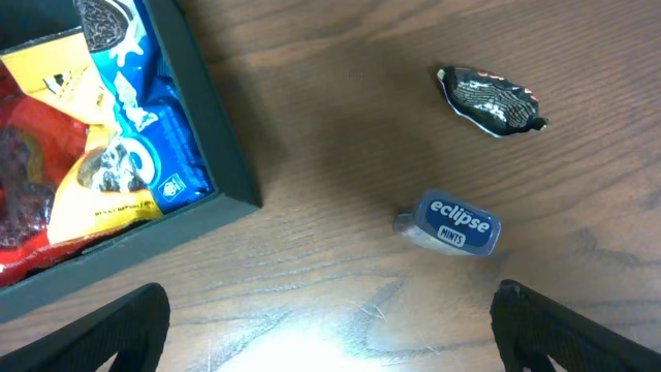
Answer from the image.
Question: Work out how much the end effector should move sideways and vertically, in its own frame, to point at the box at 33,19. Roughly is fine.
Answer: 20 cm to the left; 8 cm up

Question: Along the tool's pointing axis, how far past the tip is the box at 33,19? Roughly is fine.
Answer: 18 cm

